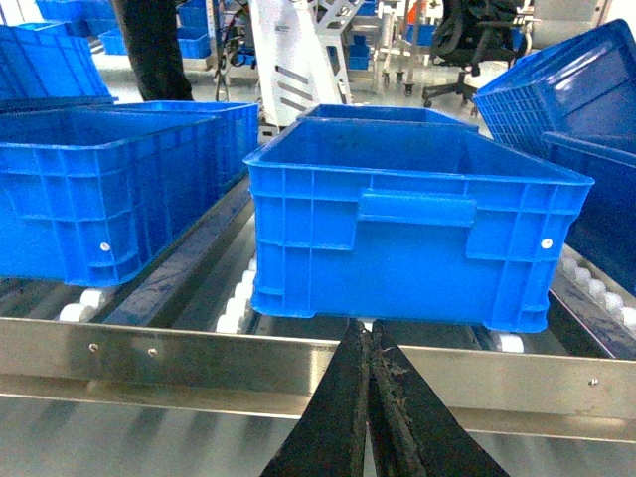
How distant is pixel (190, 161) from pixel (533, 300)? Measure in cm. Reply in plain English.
That's roughly 53.2 centimetres.

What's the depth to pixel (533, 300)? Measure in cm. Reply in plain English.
Roughly 40.9 centimetres.

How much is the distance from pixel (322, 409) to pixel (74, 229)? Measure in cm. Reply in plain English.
Roughly 45.9 centimetres.

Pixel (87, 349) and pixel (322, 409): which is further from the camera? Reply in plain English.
Pixel (87, 349) is the farther one.

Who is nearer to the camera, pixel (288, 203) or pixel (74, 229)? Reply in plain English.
That's pixel (288, 203).

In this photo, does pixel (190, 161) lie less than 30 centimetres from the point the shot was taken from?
Nope.

